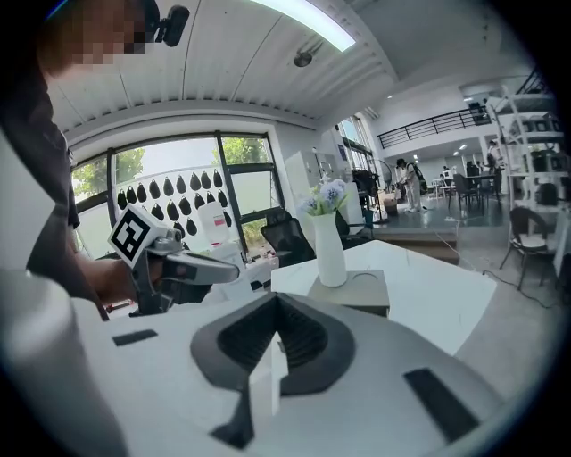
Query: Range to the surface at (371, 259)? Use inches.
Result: 22.7 in.
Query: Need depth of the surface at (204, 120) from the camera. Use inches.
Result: 58.3 in.
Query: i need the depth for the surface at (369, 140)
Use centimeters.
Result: 497.2 cm.
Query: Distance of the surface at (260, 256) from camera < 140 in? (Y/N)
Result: Y.
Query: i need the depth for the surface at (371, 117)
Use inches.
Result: 174.5 in.
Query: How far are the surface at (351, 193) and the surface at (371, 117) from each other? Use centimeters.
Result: 552.2 cm.
